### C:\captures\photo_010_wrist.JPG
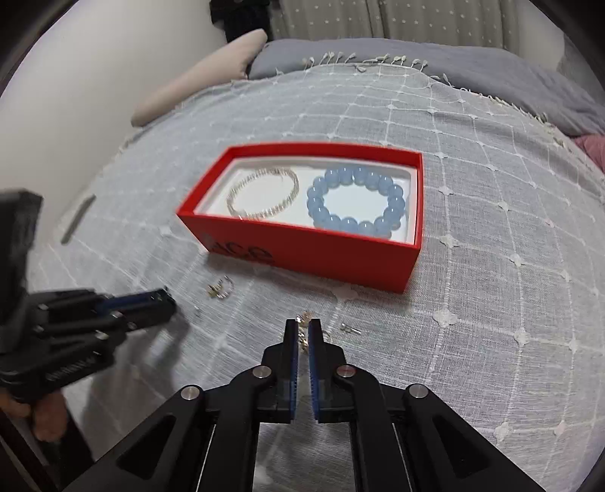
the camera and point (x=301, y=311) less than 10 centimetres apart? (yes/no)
no
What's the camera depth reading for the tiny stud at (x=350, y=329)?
14.8 centimetres
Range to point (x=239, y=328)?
16.3 centimetres
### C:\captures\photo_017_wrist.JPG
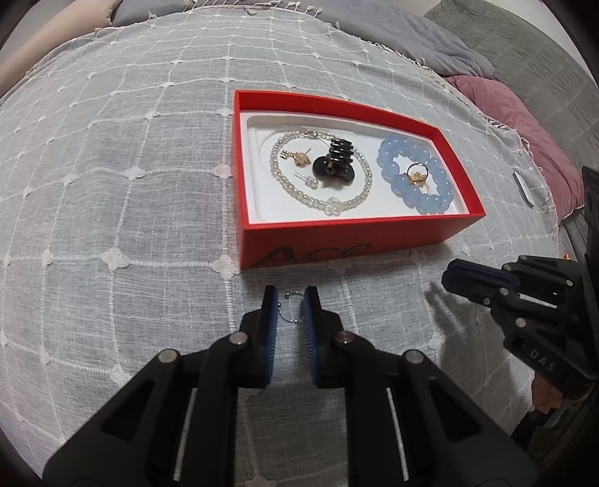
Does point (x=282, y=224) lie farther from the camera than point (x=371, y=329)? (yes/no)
no
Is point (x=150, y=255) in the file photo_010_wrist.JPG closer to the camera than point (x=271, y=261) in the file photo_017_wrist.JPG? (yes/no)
no
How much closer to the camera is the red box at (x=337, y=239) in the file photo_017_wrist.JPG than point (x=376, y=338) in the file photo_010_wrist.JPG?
3.0 centimetres
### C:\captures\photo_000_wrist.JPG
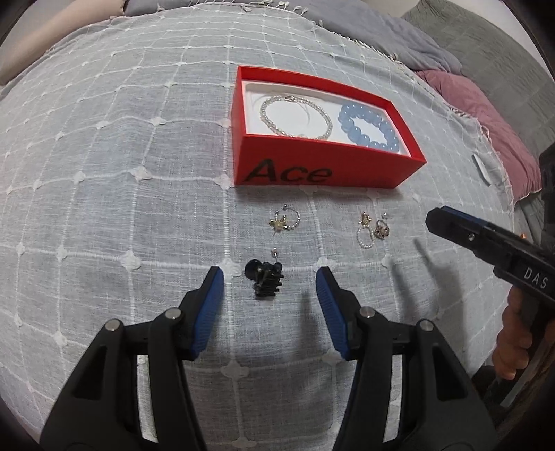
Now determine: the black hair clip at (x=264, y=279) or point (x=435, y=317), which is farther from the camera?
point (x=435, y=317)
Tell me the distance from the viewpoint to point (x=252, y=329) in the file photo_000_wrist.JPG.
12.7 centimetres
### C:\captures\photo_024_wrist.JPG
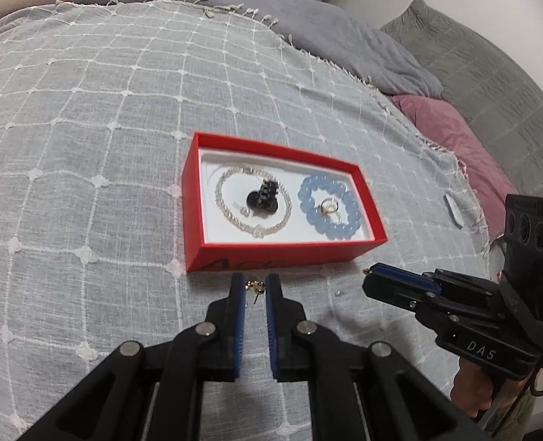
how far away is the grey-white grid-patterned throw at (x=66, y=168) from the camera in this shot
15.7 centimetres
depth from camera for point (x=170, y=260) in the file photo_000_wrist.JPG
13.3 centimetres
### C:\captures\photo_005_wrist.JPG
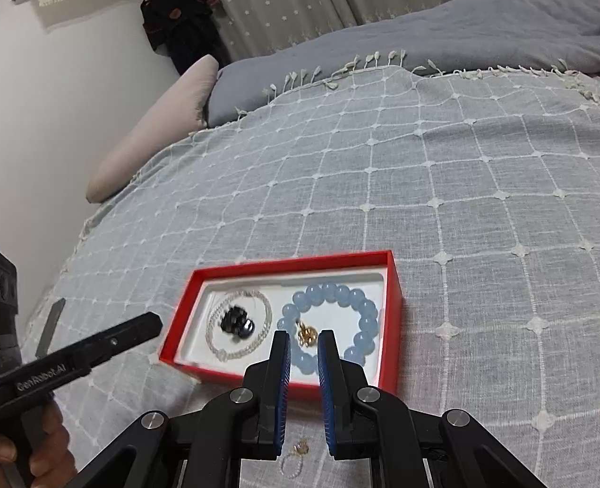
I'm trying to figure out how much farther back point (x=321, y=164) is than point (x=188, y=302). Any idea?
15.8 centimetres
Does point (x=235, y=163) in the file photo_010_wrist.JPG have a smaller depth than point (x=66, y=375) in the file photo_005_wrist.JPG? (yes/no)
no
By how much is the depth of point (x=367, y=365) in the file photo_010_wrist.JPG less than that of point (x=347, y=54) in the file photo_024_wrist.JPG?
55.8 centimetres
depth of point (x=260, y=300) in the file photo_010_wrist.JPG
17.3 centimetres
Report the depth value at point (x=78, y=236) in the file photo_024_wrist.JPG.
14.3 centimetres
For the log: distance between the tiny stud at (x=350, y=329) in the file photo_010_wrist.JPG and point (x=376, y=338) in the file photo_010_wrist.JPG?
1.8 centimetres
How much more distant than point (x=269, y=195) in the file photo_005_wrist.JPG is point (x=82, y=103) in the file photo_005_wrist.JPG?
86.3 centimetres
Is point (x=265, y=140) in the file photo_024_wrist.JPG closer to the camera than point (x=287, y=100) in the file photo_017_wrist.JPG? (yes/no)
no
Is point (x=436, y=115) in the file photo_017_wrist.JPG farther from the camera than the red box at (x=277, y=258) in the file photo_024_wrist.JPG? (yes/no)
yes
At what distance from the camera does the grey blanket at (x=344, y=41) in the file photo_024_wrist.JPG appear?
82.1 centimetres
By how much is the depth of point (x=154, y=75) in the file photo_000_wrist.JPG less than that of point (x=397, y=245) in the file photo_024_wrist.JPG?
11.1 centimetres
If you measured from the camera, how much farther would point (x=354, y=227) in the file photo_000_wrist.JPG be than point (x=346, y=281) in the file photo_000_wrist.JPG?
2.3 centimetres
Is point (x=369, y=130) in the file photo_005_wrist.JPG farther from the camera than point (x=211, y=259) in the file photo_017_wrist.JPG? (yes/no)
yes
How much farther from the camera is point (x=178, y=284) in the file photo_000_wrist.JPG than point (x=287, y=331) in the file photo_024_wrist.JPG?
4.9 centimetres
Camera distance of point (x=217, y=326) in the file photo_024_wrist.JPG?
8.0 centimetres
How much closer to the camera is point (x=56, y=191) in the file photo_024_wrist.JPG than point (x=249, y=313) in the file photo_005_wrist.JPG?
8.3 centimetres
